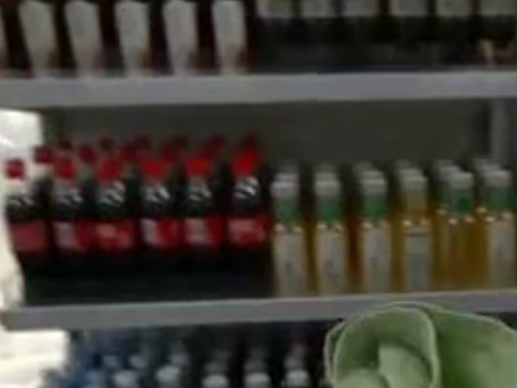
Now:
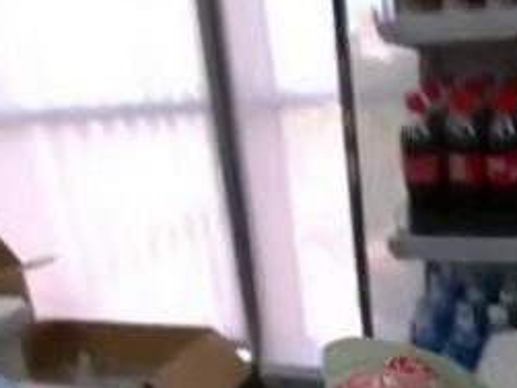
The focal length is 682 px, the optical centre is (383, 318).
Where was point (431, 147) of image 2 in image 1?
[36, 216]
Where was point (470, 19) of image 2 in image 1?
[66, 86]
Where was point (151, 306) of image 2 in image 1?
out of view
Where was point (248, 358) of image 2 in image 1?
out of view
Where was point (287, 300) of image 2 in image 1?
out of view
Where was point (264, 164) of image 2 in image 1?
out of view
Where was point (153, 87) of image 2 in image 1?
out of view
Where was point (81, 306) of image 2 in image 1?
out of view
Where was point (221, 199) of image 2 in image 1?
out of view
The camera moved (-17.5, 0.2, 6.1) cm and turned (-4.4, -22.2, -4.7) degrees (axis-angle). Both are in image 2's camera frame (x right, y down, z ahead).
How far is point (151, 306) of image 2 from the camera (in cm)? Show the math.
Match in image 1: out of view, so can't triangulate
Estimated depth ≈ 226.0 cm
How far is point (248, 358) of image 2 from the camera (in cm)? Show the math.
Match in image 1: out of view, so can't triangulate
Estimated depth ≈ 220.0 cm
